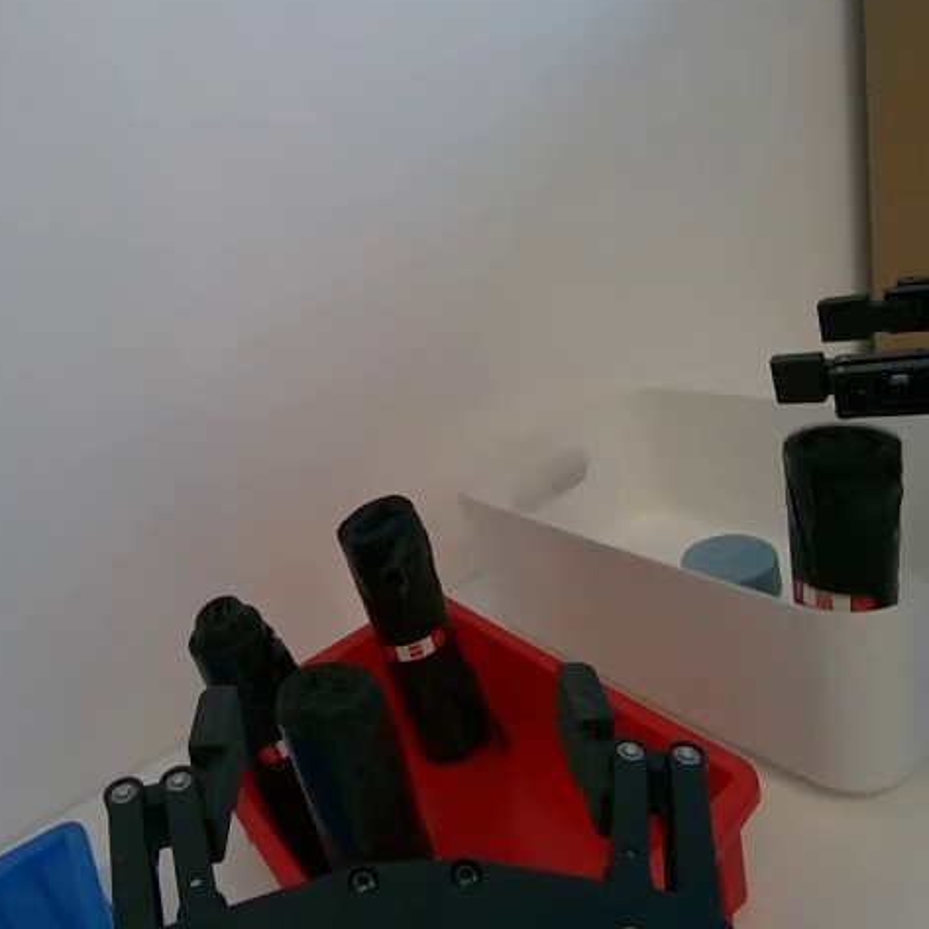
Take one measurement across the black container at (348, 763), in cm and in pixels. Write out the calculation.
Actual size ≈ 3.9 cm
Edges: (299, 780), (401, 750)
Apparent size = √((401 − 299)² + (780 − 750)²) = 106 px
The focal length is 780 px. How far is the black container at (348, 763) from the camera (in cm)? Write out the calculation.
Depth = focal length × actual size ÷ apparent size = 780 × 3.9 ÷ 106 = 28.7 cm
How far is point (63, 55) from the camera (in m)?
0.434
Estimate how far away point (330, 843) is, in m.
0.295
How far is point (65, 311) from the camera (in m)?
0.457
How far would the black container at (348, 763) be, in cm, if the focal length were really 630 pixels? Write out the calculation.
Depth = focal length × actual size ÷ apparent size = 630 × 3.9 ÷ 106 = 23.2 cm
